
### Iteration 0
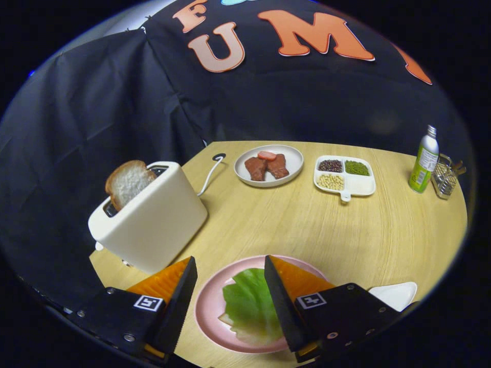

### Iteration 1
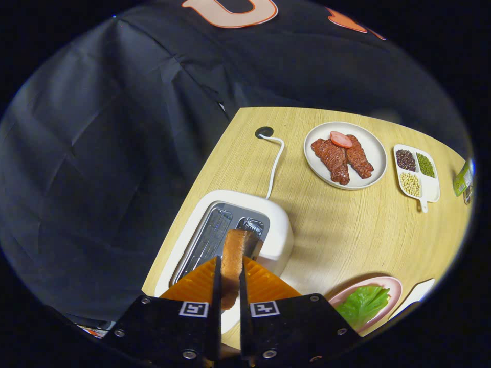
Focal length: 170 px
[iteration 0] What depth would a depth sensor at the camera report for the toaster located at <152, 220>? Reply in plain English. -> Looks like 24.5 cm.
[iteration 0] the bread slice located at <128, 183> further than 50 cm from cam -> Nope

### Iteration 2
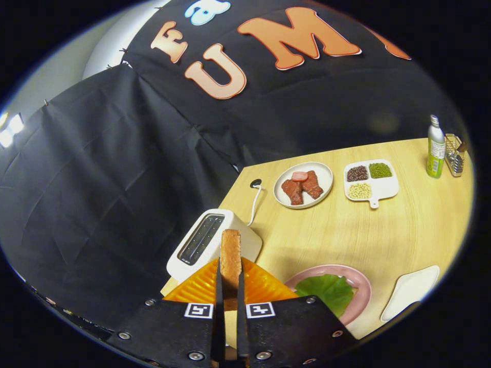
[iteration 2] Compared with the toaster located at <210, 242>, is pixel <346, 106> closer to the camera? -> Nope
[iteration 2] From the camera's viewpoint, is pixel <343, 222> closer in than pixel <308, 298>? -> Nope

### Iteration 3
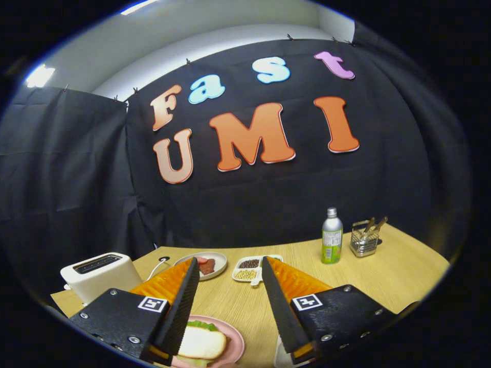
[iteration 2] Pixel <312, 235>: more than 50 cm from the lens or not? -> Nope
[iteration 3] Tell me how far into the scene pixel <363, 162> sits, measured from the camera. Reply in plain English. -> Roughly 61.9 cm from the viewpoint.
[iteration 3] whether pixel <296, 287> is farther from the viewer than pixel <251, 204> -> Nope
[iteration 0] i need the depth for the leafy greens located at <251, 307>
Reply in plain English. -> Roughly 18.1 cm from the viewpoint.
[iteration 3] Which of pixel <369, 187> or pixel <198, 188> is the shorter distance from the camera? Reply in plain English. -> pixel <369, 187>
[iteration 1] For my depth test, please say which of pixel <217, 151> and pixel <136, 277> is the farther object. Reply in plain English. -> Farther: pixel <136, 277>
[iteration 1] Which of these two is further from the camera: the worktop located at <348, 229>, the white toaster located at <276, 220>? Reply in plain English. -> The worktop lies farther out.
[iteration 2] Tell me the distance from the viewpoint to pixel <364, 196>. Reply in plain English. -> Depth: 35.0 cm.
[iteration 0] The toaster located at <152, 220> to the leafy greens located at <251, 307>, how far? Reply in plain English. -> Straight line: 22.7 cm.
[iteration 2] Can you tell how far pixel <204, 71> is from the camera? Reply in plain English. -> Roughly 62.3 cm from the viewpoint.
